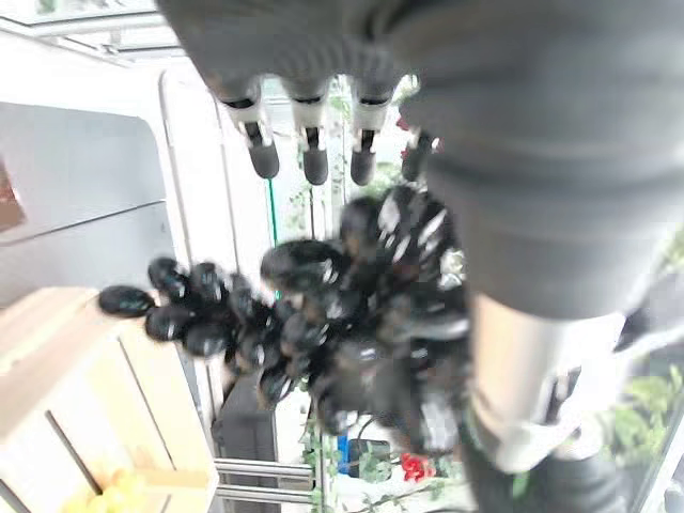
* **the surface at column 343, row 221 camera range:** 14.4 cm.
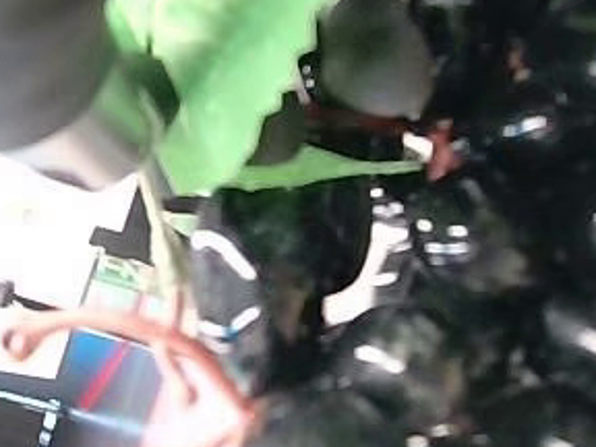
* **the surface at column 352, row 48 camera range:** 10.0 cm.
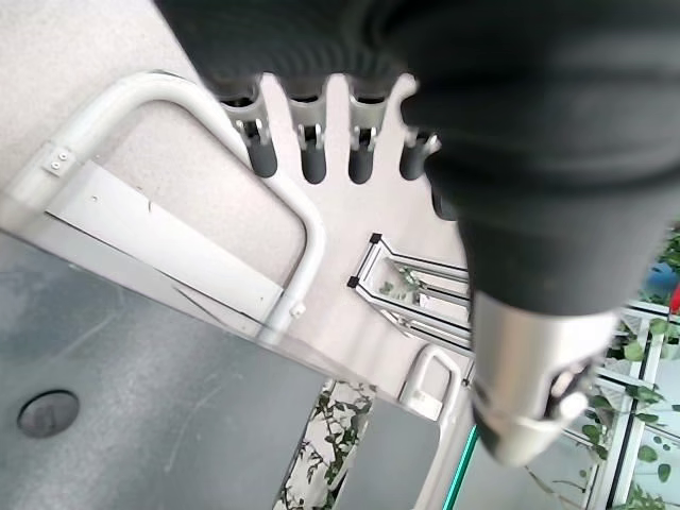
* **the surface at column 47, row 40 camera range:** 50.9 cm.
